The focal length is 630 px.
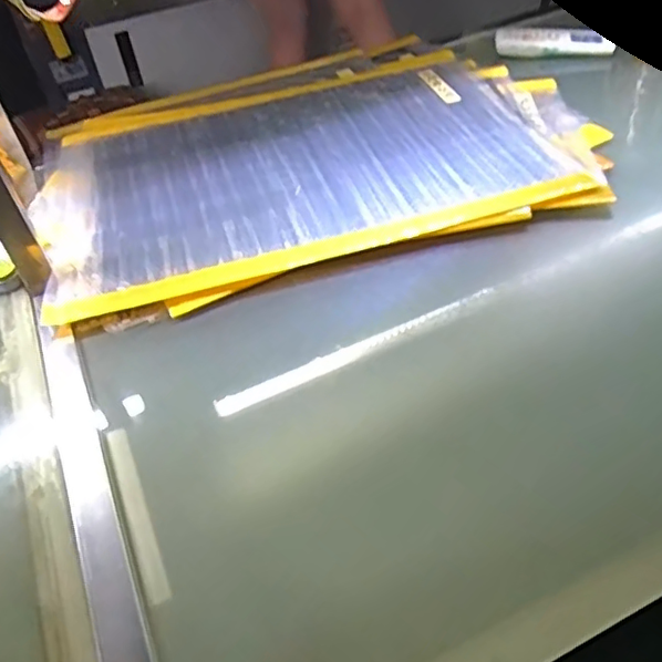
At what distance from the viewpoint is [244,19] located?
64.96 inches

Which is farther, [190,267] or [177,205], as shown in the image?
[177,205]

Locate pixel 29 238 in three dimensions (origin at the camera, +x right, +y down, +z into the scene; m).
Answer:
(-0.307, -0.094, 0.642)

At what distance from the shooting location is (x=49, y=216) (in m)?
0.703

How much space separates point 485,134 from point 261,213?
11.17 inches

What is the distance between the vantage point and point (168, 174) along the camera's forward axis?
0.758 m

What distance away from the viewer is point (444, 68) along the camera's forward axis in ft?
2.883

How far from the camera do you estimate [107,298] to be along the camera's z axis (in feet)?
1.968

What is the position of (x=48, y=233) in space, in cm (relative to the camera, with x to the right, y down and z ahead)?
(-30.5, -10.6, 67.9)

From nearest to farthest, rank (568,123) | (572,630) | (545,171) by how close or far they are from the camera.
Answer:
(572,630)
(545,171)
(568,123)

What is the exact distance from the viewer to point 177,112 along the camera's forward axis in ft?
2.847

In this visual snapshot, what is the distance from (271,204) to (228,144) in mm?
159

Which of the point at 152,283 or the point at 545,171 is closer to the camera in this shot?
the point at 152,283

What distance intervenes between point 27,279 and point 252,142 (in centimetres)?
32.3

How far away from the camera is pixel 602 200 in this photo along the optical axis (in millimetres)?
630

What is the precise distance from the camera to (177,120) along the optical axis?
33.67 inches

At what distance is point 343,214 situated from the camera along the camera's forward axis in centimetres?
65.0

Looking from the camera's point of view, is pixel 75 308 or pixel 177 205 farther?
pixel 177 205

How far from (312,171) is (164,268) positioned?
0.707ft

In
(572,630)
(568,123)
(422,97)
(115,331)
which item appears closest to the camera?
(572,630)

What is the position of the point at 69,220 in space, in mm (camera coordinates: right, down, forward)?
(-290, -122, 698)

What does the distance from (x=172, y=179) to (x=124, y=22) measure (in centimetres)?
98.7

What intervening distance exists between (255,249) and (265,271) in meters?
0.033
